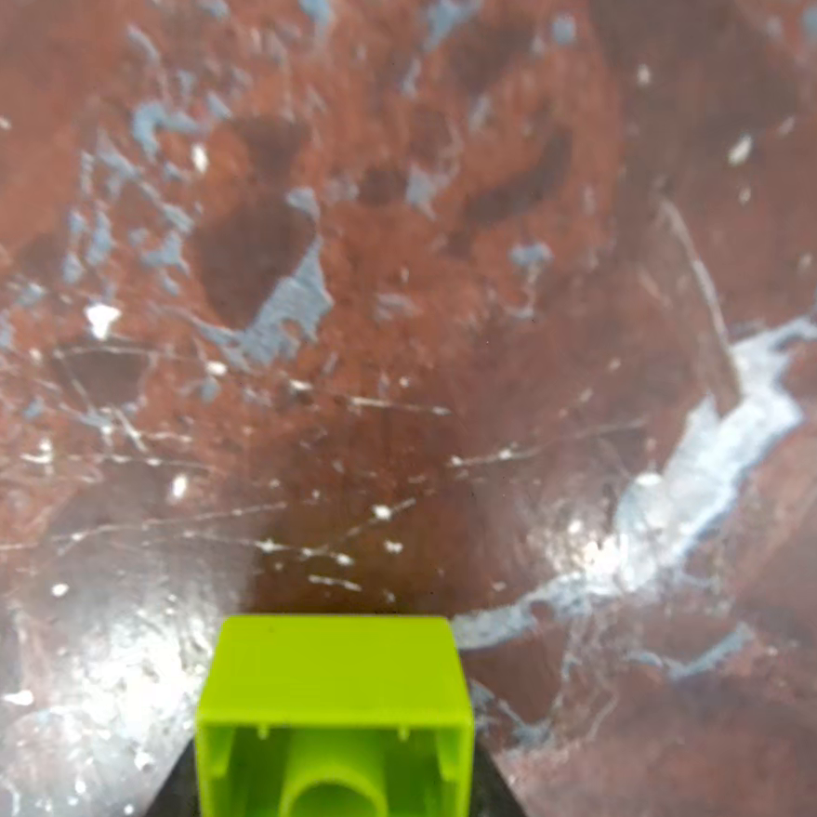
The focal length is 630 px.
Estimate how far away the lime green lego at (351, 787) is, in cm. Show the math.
Physical size: about 3.2 cm
Opposite edges: (199, 787), (468, 787)
Size in the image = 468 - 199 = 269 px
Depth = focal length * physical size / size in the image = 630 * 3.2 / 269 = 7.5 cm
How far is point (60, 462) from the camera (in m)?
0.092
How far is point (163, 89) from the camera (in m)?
0.079
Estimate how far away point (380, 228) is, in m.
0.082
